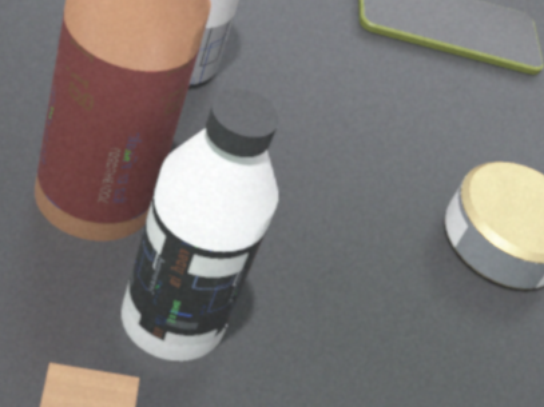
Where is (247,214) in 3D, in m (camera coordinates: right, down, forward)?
(-0.011, 0.005, 0.478)

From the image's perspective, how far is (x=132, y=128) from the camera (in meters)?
0.530

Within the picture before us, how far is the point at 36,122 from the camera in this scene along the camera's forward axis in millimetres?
640

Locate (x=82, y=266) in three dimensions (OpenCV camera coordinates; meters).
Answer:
(-0.102, 0.034, 0.577)

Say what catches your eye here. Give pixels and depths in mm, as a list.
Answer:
- bottle [203,230]: 478 mm
- can [513,224]: 643 mm

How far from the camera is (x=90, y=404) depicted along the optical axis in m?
0.475

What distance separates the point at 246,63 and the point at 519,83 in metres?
0.224

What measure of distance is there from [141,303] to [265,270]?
0.326ft

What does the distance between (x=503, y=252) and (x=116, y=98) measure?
25.9cm

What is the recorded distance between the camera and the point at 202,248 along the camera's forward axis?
1.595 ft

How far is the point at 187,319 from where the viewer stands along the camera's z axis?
1.724 feet

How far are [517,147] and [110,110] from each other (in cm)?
34.8

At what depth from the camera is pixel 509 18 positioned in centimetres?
85.2

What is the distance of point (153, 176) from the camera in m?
0.572

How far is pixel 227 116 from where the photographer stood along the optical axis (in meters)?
0.456
